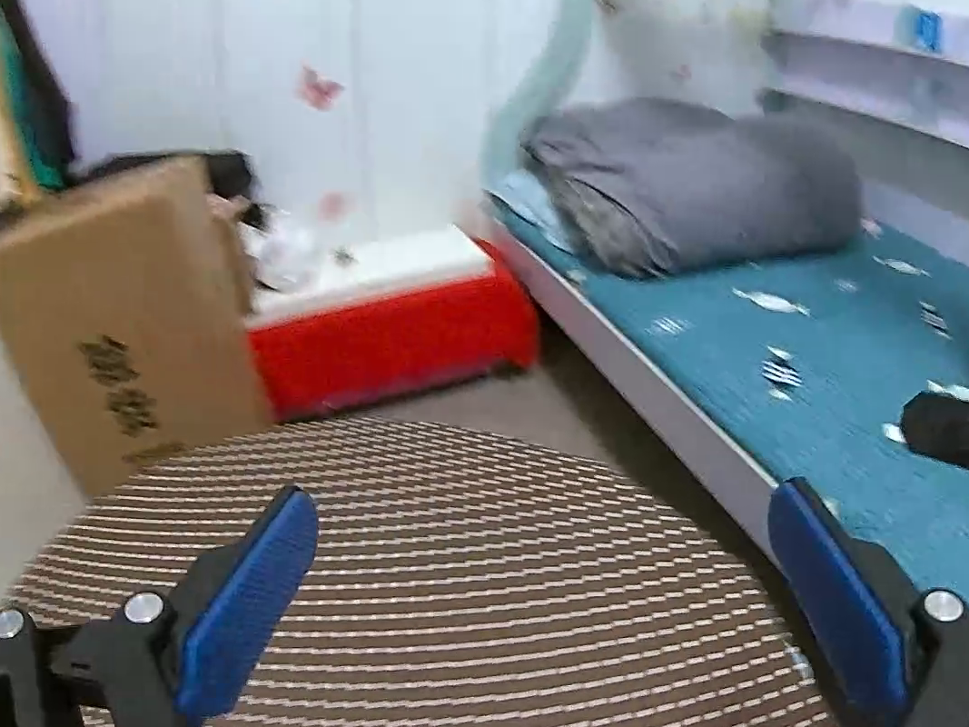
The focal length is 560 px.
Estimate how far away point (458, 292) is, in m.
1.467
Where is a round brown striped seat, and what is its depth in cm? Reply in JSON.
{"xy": [464, 679], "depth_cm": 26.3}
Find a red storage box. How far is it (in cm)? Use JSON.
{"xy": [391, 343], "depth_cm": 145.2}
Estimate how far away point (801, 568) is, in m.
0.091
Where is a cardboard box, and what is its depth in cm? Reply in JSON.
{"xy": [128, 315], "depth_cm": 80.4}
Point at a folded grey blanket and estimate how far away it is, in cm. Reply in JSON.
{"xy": [700, 188], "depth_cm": 127.4}
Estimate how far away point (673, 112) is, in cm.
167.0
